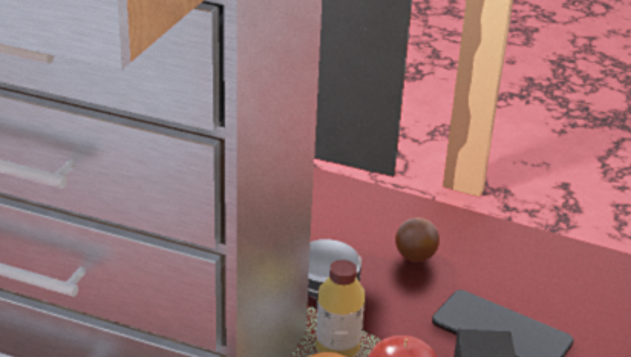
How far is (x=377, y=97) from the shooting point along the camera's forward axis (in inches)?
52.44

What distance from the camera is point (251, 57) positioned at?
910 mm

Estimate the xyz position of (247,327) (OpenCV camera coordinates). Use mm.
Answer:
(-67, 146, 1063)

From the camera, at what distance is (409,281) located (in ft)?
4.485

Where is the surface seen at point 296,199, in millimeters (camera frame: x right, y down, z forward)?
(-20, 22, 1123)

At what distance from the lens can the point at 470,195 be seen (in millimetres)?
2638

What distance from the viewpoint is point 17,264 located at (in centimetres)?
108.1

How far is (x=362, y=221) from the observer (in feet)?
4.833

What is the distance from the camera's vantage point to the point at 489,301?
4.355 feet

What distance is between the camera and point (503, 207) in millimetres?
2599

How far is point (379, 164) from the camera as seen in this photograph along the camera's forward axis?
1.380 metres
